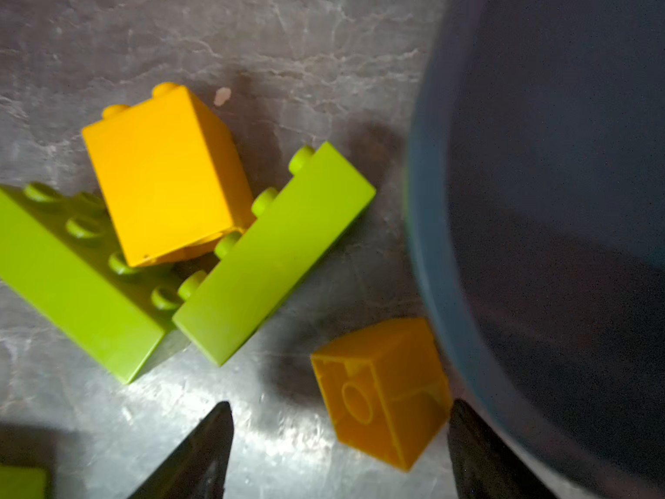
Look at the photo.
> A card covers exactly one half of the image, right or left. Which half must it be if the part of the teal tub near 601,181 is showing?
left
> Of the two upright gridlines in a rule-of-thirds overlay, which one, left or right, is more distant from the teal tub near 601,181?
left
